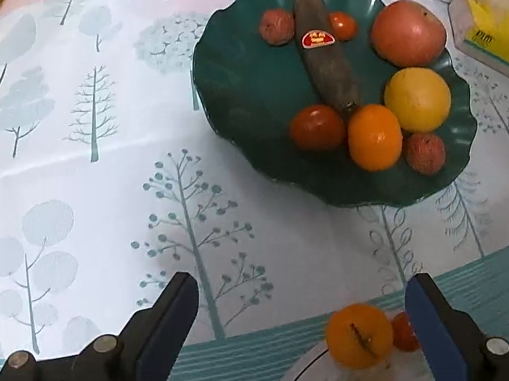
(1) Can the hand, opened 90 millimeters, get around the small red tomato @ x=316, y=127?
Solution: Yes
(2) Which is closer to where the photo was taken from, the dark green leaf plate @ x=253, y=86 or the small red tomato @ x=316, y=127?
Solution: The small red tomato
